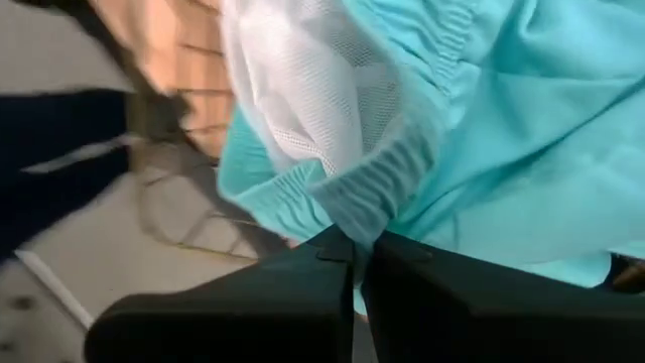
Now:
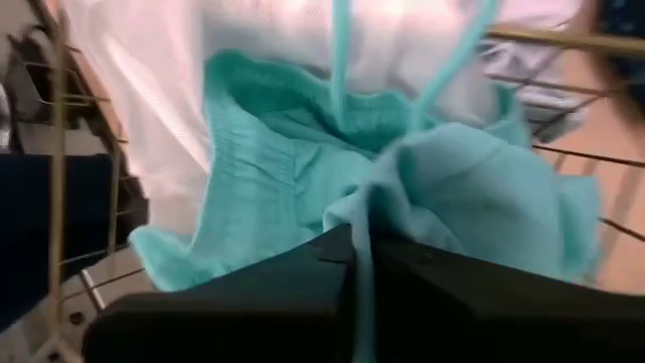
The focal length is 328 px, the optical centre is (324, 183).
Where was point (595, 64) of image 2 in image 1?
out of view
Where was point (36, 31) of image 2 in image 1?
out of view
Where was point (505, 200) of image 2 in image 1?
out of view
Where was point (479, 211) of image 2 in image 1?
out of view
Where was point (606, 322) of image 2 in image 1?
on the gripper
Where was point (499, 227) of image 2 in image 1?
out of view
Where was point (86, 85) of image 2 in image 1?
out of view
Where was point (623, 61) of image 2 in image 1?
out of view
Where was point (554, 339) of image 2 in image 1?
on the gripper
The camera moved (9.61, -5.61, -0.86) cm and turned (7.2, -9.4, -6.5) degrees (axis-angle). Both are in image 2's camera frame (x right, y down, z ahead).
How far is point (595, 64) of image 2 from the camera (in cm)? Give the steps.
Same point in image 1: out of view, so can't triangulate
Depth by eye ≈ 19.6 cm
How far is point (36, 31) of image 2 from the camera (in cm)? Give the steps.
Same point in image 1: out of view, so can't triangulate
Depth by eye ≈ 33.6 cm
